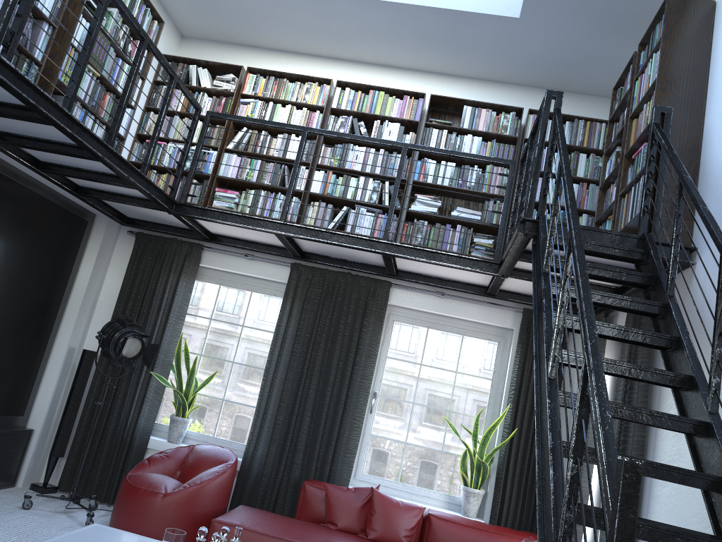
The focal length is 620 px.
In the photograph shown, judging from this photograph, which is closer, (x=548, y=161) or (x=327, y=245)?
(x=548, y=161)

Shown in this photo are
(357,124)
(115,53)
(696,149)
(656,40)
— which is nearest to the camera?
(696,149)

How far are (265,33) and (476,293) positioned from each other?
324cm

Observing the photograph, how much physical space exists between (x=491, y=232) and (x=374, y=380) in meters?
1.69

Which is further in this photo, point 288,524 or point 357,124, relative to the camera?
point 357,124

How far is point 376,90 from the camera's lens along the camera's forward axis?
594 centimetres

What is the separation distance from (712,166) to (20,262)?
489 centimetres

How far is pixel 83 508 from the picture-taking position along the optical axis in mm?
4673

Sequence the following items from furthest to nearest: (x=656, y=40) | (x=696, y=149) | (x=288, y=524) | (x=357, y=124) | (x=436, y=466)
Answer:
(x=357, y=124) → (x=436, y=466) → (x=288, y=524) → (x=656, y=40) → (x=696, y=149)

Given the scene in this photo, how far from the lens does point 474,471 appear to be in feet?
16.8

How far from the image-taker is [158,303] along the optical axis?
5.71 meters

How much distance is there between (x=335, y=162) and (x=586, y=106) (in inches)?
95.7

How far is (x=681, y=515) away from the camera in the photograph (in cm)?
298

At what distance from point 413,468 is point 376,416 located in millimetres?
539

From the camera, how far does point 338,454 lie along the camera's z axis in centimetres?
527

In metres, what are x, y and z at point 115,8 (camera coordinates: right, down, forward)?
(-1.92, -1.85, 4.88)

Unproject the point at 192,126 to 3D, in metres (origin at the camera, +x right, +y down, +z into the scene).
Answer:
(-1.38, -0.98, 5.14)

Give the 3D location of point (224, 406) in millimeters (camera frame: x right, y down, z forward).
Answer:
(-1240, 1461, 5677)

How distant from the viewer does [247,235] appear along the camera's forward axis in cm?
561

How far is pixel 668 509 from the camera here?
3141mm

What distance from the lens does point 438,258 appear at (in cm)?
473

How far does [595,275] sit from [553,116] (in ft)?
3.44

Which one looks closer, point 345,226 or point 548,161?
point 548,161
